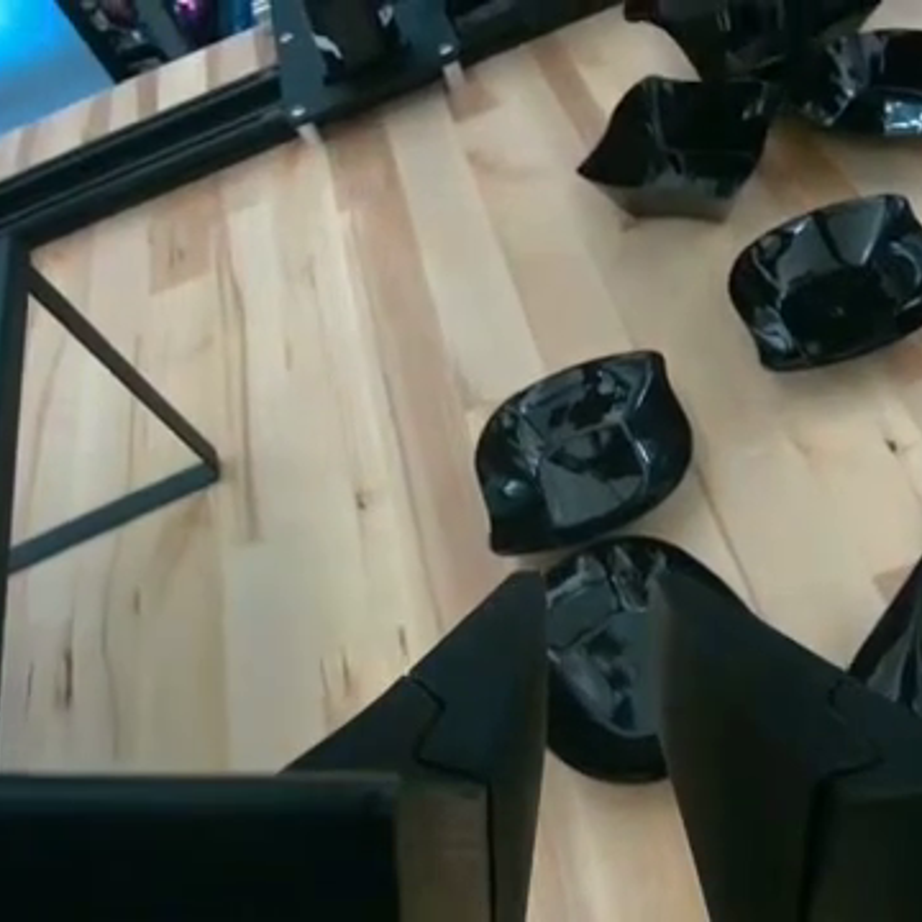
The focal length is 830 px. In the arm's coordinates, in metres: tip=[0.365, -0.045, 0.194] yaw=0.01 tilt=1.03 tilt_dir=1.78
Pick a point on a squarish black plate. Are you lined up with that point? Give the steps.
Squarish black plate: pixel (841, 280)
Going straight down, the gripper lands at: (761, 891)
Offset right in the picture: about 0.076 m
Offset up in the picture: about 0.234 m
Picture right, in the arm's axes = (cos(yaw), sin(yaw)) = (cos(0.01), sin(0.01)) = (1.000, 0.010)
Picture up, in the arm's axes = (-sin(yaw), cos(yaw)) = (-0.010, 1.000)
Move = offset right * picture right + offset up * picture up = 0.076 * (1.000, 0.010) + 0.234 * (-0.010, 1.000) = (0.074, 0.235) m
New position = tip + move = (0.365, -0.045) + (0.074, 0.235) = (0.439, 0.190) m
Length of the move = sqrt(0.074^2 + 0.235^2) = 0.246 m
Lined up (within 0.02 m)? 0.246 >= 0.02, so no
